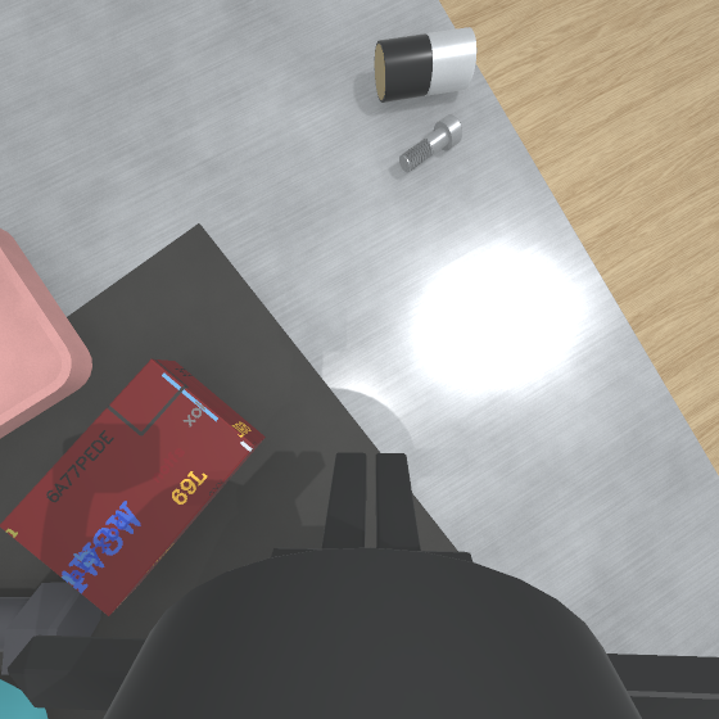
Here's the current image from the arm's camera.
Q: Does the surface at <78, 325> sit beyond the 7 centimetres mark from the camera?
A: Yep
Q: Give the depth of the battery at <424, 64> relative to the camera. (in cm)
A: The distance between the lens and the battery at <424, 64> is 17.1 centimetres.
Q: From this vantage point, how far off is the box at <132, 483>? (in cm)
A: The distance between the lens and the box at <132, 483> is 14.8 centimetres.
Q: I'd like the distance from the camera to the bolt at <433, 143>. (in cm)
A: The camera is separated from the bolt at <433, 143> by 18.0 centimetres.
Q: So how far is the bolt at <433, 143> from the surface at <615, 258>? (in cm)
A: The direct distance between the bolt at <433, 143> and the surface at <615, 258> works out to 102.9 centimetres.
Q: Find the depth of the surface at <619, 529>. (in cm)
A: Along the camera's viewing axis, the surface at <619, 529> is 18.9 centimetres out.
